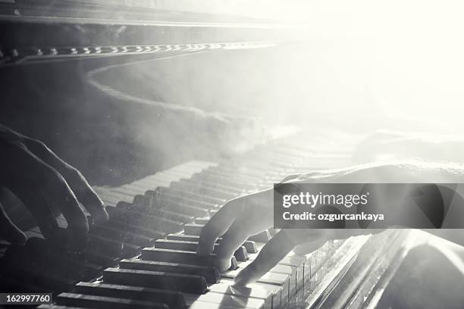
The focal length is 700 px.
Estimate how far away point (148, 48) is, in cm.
68.2
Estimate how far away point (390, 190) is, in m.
0.68
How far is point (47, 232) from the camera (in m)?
0.62
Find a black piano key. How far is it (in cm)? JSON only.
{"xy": [156, 280], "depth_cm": 57.3}
